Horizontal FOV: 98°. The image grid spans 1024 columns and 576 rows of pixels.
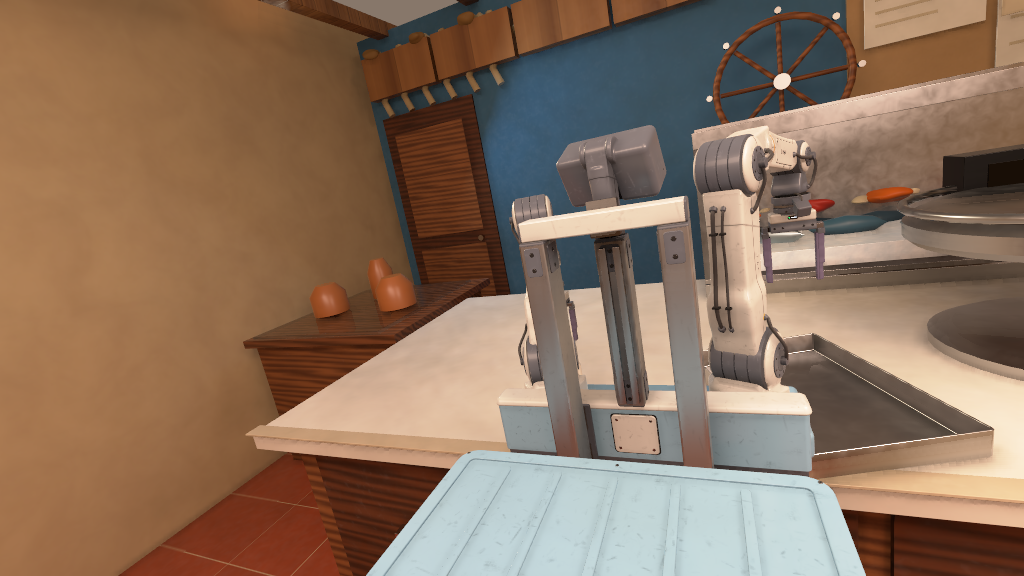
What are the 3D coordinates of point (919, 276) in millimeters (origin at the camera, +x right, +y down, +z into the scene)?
(1605, -45, 1769)

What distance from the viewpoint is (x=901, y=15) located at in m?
2.636

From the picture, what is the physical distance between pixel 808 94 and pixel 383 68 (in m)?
3.273

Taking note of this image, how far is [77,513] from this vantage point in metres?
2.177

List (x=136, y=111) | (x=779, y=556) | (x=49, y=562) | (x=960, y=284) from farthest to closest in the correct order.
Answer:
(x=136, y=111)
(x=49, y=562)
(x=960, y=284)
(x=779, y=556)

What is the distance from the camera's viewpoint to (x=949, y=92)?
5.224 feet

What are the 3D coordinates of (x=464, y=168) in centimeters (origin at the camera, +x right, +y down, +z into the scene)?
(-41.9, -105.3, 395.9)

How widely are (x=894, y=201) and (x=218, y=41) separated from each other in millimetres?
4133

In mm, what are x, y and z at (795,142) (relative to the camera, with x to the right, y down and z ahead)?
(542, -278, 860)

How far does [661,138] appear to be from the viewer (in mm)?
3346

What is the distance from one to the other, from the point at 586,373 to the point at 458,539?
3.429 ft

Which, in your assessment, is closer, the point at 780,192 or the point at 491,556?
the point at 491,556

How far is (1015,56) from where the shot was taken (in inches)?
98.70

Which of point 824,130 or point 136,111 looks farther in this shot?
point 136,111

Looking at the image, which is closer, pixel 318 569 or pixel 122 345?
pixel 318 569

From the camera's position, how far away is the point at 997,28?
2.504 m

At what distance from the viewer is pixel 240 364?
2970mm

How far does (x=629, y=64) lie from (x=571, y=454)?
3.278 metres

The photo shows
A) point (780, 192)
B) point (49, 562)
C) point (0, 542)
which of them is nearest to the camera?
point (780, 192)

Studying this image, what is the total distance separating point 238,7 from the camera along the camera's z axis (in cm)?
315.9

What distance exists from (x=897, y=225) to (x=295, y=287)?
3674 millimetres

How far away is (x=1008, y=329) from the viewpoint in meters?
1.213

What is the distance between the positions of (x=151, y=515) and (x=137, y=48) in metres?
2.619
